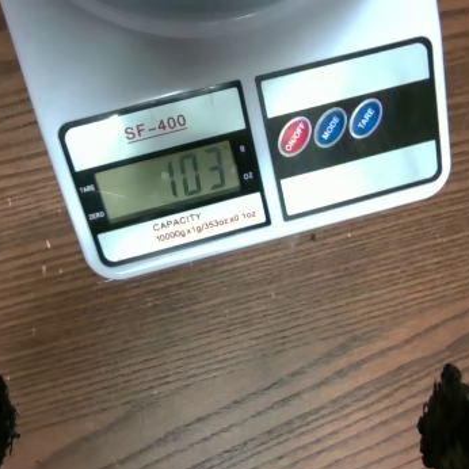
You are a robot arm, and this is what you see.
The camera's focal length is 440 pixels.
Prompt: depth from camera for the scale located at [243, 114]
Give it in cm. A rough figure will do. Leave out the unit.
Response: 16

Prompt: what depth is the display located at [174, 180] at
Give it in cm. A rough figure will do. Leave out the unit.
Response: 17

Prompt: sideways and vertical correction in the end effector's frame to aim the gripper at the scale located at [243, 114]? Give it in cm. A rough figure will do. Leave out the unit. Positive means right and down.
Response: (1, -4)

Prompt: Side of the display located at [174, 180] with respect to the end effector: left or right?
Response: left

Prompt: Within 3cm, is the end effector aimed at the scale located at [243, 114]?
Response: No

